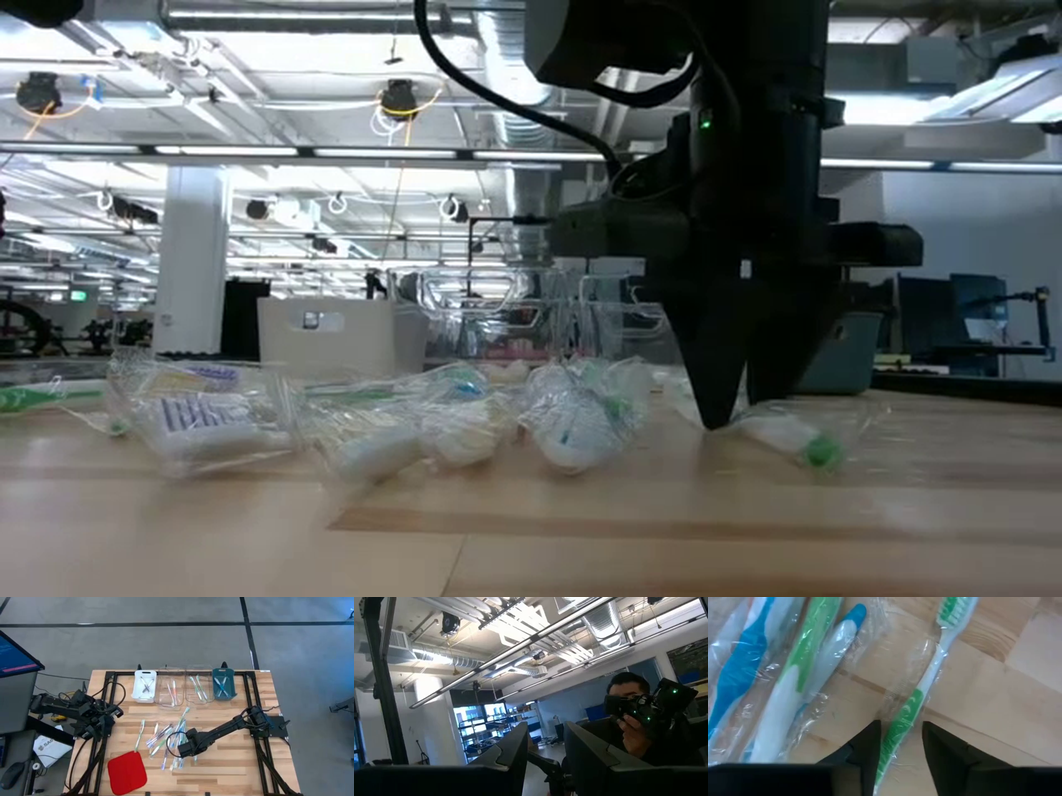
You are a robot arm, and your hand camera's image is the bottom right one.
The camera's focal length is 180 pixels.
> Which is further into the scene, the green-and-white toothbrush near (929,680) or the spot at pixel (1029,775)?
Farther: the green-and-white toothbrush near (929,680)
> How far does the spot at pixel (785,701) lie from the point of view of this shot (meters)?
Depth: 0.09 m.
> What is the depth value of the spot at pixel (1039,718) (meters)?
0.11 m.
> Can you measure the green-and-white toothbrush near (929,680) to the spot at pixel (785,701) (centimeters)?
Roughly 8 cm.
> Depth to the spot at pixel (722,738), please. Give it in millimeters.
102 mm, roughly.
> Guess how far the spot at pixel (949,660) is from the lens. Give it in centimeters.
It's about 10 cm away.
